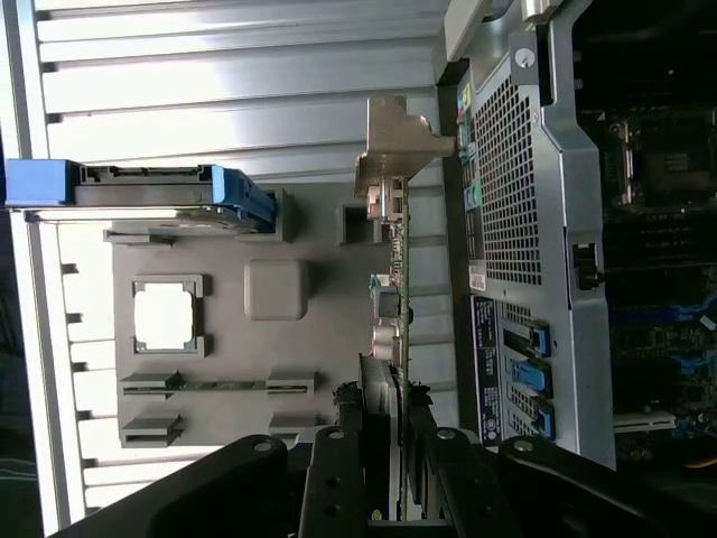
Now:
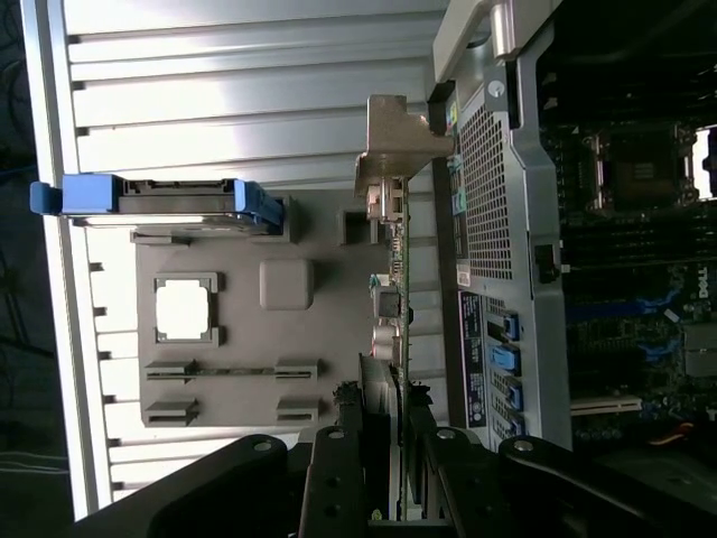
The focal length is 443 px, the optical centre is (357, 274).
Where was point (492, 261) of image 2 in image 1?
[514, 263]
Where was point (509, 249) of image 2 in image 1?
[537, 249]
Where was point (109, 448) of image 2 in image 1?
[83, 470]
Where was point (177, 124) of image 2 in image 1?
[159, 111]
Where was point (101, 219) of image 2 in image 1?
[57, 213]
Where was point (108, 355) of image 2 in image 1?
[83, 367]
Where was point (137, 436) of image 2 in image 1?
[115, 456]
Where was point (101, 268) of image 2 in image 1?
[75, 270]
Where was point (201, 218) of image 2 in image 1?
[174, 211]
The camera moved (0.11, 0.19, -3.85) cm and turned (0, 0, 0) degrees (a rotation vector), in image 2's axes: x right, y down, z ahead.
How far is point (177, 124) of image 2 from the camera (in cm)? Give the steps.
Same point in image 1: (159, 111)
Lens distortion: small
Corrected for the turn = (159, 111) rotated by (0, 0, 0) degrees = (159, 111)
Disparity in x = 159 - 177 = -18 px
Pixels from centre = 159 - 357 = -198 px
Depth = (focal length * move right - pixels from centre * move ahead) / disparity = (443 * 0.11 - (-198) * (-3.85)) / (-18) = (48.73 - 762.3) / (-18) = -713.57 / (-18) = 39.6 cm
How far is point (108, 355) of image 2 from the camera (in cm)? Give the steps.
Same point in image 1: (83, 367)
Lens distortion: small
Corrected for the turn = (83, 367) rotated by (0, 0, 0) degrees = (83, 367)
Disparity in x = 83 - 108 = -25 px
Pixels from centre = 83 - 357 = -274 px
Depth = (focal length * move right - pixels from centre * move ahead) / disparity = (443 * 0.11 - (-274) * (-3.85)) / (-25) = (48.73 - 1054.9) / (-25) = -1006.17 / (-25) = 40.2 cm
